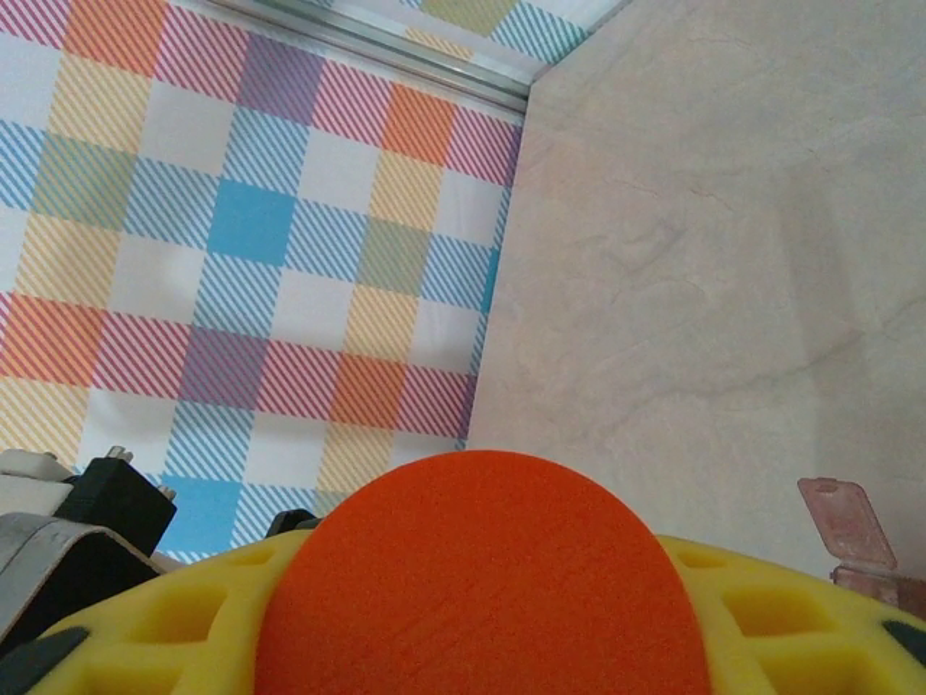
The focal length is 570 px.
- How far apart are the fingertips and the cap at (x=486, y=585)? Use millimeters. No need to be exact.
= 26
